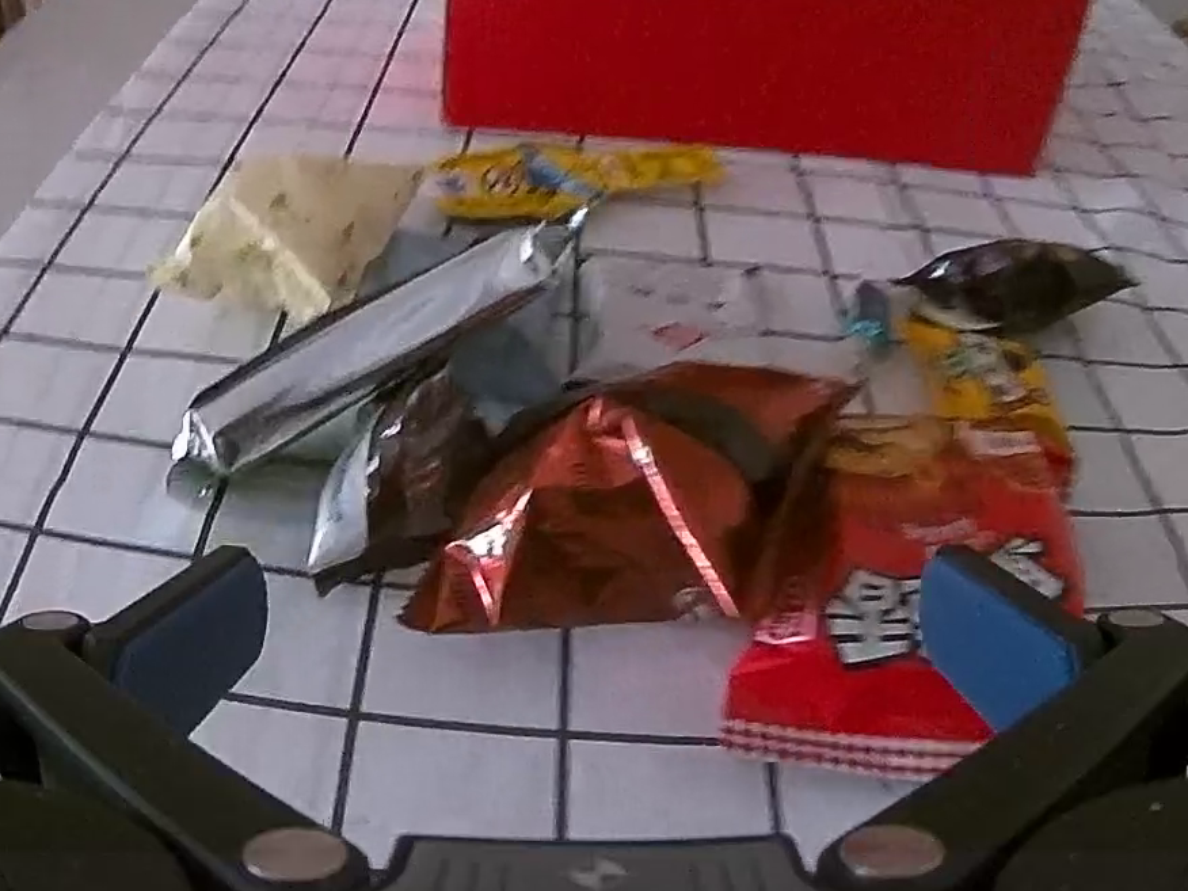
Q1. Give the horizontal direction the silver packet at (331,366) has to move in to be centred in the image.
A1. right

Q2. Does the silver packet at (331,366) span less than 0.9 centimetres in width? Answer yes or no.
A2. no

